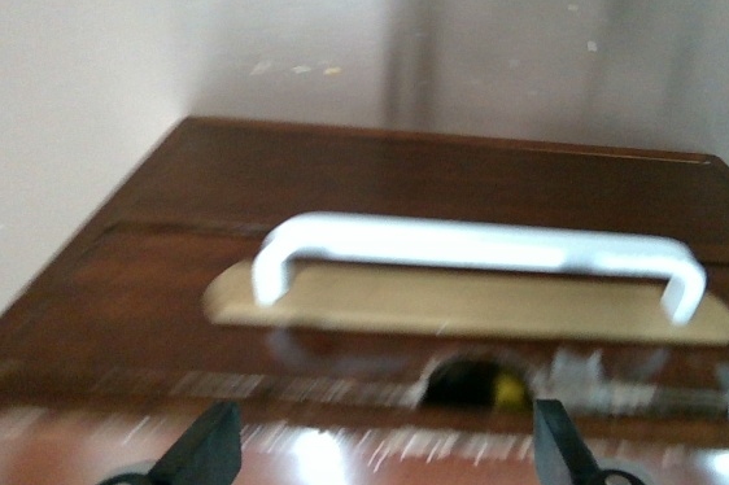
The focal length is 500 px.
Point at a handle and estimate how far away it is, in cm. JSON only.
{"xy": [321, 235], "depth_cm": 17.1}
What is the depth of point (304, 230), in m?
0.172
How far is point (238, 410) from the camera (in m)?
0.151
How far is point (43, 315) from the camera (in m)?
0.174
